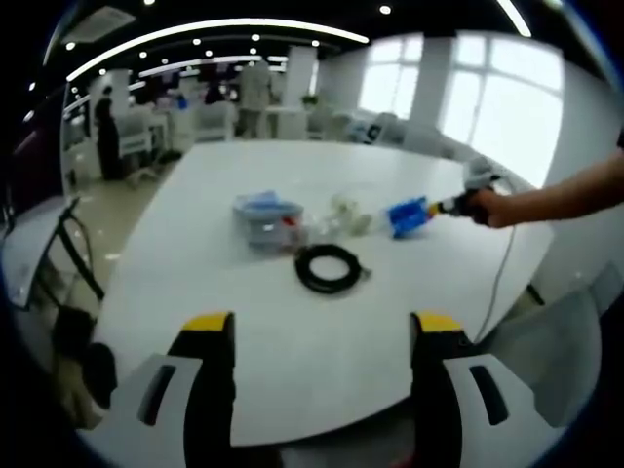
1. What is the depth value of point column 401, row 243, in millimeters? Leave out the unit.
432
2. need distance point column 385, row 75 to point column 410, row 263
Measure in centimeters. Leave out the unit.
422.1
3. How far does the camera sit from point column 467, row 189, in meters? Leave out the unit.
0.346
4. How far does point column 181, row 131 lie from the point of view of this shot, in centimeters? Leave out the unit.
351.5
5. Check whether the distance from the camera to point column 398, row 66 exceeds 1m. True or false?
true
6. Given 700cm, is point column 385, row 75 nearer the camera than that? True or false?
true
